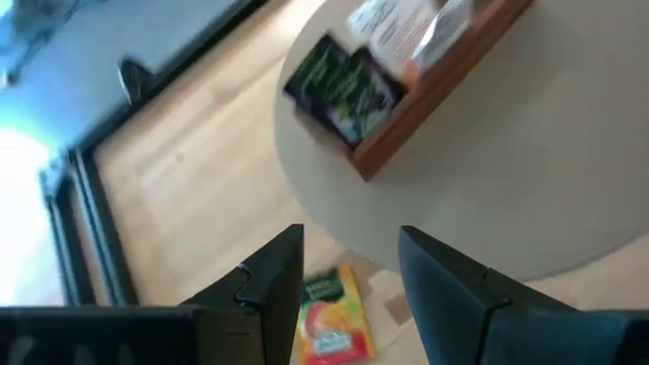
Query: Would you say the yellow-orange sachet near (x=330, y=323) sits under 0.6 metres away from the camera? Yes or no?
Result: yes
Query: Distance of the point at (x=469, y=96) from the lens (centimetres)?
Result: 30.5 centimetres
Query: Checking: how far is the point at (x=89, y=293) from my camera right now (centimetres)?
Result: 37.0 centimetres
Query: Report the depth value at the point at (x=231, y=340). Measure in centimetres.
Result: 4.2 centimetres
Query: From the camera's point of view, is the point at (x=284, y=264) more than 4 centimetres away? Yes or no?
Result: yes
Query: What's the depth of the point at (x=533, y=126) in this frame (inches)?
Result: 10.9 inches
